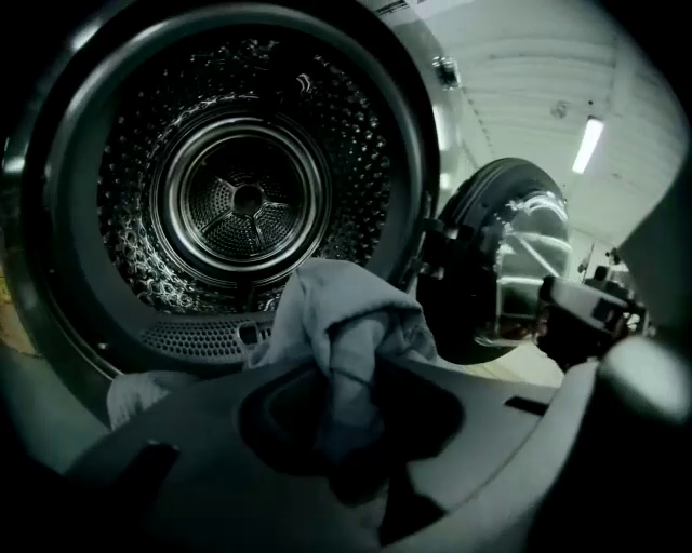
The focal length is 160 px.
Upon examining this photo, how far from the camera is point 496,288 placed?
18.6 centimetres

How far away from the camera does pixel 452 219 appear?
8.26 inches

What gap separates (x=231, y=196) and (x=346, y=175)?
14.44 inches

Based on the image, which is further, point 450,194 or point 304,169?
point 304,169

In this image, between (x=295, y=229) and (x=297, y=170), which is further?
(x=295, y=229)

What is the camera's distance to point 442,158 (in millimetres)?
190

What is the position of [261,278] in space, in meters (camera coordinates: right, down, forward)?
(-0.302, 0.009, 0.540)

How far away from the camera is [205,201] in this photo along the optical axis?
0.374 metres

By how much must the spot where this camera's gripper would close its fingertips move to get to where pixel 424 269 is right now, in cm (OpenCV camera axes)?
(11.6, -6.3, 13.3)

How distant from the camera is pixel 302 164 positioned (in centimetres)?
48.3

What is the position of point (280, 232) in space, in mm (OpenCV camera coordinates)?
(-238, -156, 557)

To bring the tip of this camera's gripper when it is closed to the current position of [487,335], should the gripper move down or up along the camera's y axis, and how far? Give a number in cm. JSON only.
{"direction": "down", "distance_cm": 5.6}

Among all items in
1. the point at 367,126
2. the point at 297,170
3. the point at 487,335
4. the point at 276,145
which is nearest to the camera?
the point at 487,335

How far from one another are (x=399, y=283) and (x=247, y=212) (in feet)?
1.658

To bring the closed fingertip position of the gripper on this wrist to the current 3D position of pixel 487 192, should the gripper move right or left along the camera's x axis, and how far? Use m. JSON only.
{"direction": "right", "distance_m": 0.201}

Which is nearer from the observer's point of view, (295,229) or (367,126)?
(367,126)

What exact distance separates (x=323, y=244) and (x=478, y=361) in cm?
60.8

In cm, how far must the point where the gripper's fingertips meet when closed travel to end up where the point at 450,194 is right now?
29.6

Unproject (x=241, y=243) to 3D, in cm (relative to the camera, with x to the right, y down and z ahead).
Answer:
(-35.3, -10.9, 49.0)

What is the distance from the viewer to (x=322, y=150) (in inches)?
18.82

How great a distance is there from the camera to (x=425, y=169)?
195 millimetres

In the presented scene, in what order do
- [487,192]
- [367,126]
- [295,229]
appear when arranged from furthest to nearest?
[295,229] > [367,126] > [487,192]

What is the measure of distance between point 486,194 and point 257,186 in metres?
0.582

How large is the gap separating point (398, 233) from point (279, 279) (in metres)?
0.465

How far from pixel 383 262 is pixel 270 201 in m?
0.449

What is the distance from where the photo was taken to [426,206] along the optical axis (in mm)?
226

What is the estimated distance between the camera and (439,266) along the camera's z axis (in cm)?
23.8
